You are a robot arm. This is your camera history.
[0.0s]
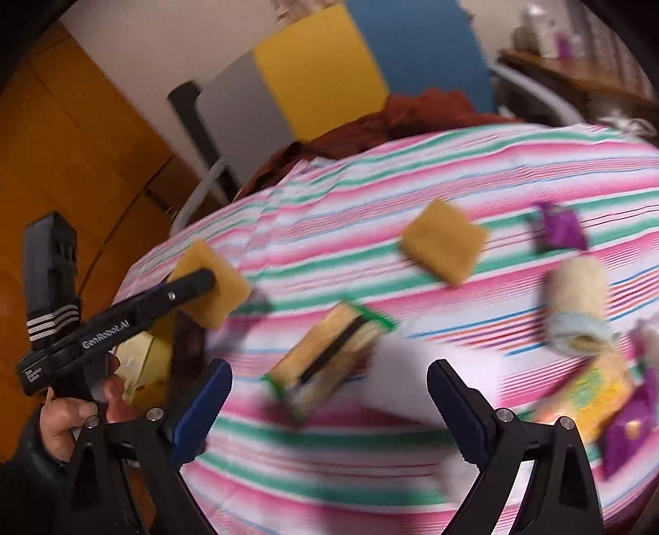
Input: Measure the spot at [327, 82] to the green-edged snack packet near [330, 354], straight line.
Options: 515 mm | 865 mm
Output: 865 mm
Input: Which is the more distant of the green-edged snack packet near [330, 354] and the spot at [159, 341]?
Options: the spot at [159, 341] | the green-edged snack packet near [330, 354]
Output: the spot at [159, 341]
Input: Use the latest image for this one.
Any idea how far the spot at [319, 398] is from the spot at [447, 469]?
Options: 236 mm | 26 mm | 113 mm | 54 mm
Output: 113 mm
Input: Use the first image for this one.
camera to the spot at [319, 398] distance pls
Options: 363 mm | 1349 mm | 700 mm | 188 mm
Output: 188 mm
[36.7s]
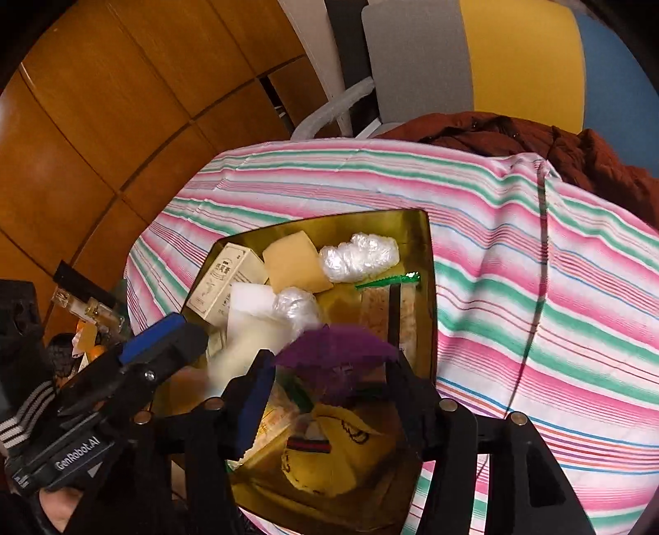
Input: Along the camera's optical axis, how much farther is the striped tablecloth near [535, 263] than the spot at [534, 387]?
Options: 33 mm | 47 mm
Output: 47 mm
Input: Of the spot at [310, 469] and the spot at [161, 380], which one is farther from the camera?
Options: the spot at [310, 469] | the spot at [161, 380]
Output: the spot at [310, 469]
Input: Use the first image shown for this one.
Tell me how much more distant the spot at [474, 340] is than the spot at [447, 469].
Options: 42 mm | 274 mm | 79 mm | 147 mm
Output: 42 mm
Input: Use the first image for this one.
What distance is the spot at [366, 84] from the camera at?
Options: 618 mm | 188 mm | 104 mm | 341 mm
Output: 618 mm
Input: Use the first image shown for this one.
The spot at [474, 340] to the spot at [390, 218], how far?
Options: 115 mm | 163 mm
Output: 163 mm
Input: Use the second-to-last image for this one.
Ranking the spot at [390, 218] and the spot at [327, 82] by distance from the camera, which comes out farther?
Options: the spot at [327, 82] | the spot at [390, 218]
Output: the spot at [327, 82]
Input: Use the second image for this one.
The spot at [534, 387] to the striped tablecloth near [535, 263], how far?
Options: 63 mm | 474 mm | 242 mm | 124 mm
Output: 124 mm
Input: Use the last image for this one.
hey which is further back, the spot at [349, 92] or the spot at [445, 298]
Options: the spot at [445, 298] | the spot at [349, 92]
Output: the spot at [349, 92]
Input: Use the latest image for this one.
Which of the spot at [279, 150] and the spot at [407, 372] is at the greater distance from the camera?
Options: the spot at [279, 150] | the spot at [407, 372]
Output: the spot at [279, 150]
